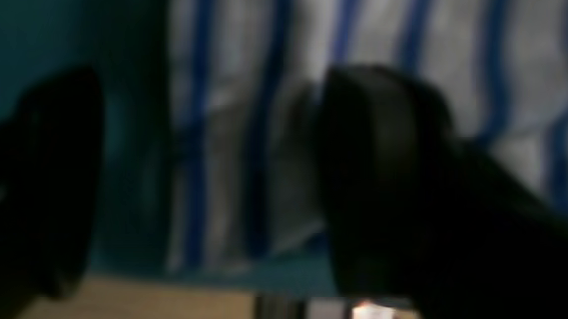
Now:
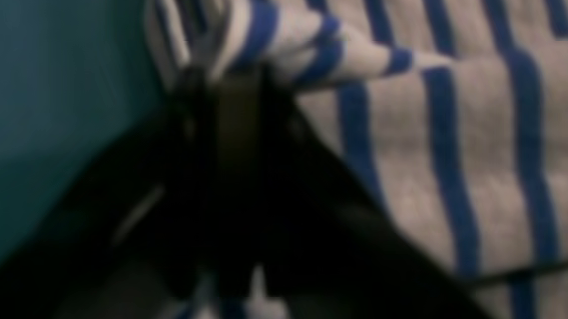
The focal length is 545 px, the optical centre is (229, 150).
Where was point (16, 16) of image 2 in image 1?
out of view
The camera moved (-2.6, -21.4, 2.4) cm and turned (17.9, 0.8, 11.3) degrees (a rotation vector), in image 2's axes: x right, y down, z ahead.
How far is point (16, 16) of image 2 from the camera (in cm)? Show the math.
Same point in image 1: out of view, so can't triangulate
Depth ~ 17.1 cm
